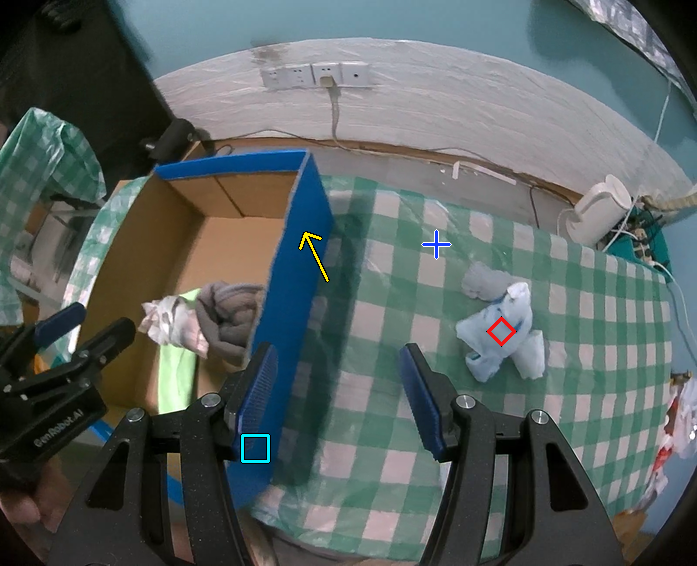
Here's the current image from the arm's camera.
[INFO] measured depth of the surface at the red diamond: 22 cm
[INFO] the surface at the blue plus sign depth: 28 cm
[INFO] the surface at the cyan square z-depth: 17 cm
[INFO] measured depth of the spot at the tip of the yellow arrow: 23 cm
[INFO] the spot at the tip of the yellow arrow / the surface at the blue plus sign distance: 15 cm
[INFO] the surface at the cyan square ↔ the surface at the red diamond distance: 24 cm
